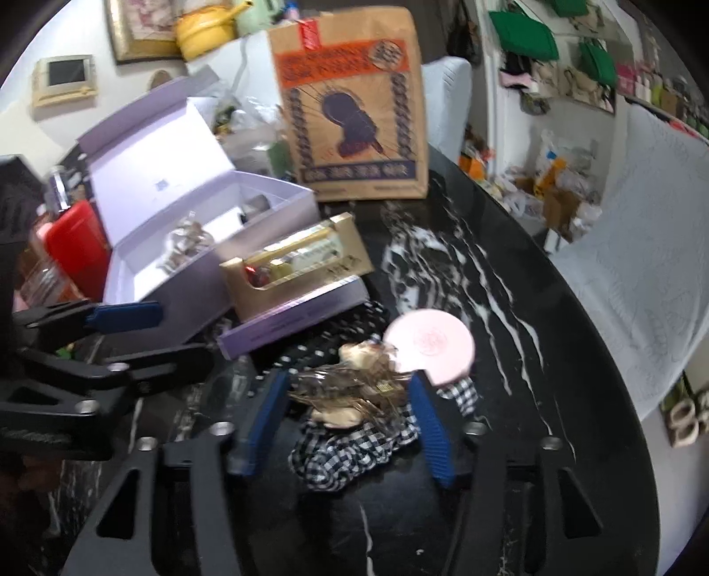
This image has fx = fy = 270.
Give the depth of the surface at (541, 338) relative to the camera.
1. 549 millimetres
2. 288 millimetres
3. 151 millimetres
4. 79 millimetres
3. 151 millimetres
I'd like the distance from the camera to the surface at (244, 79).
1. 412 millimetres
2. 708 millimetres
2. 708 millimetres
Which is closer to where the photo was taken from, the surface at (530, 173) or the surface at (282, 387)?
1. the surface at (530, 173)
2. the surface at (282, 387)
2. the surface at (282, 387)
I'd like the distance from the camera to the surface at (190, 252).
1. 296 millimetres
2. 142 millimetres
1. 296 millimetres
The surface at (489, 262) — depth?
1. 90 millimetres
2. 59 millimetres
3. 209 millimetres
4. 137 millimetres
3. 209 millimetres
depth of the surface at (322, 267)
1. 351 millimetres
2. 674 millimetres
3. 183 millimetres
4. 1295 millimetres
3. 183 millimetres
